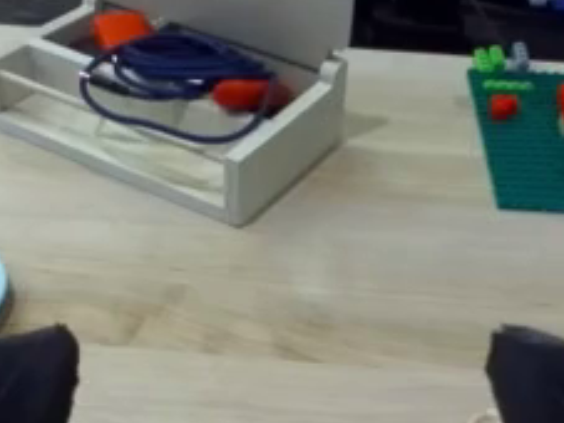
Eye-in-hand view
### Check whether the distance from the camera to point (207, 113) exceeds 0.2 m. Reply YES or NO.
YES

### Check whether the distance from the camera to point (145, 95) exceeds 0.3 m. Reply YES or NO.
YES

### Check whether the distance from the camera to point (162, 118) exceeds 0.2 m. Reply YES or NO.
YES

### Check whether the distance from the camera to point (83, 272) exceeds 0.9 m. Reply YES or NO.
NO

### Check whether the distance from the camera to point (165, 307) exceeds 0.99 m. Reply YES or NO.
NO

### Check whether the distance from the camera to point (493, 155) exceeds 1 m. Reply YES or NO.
NO

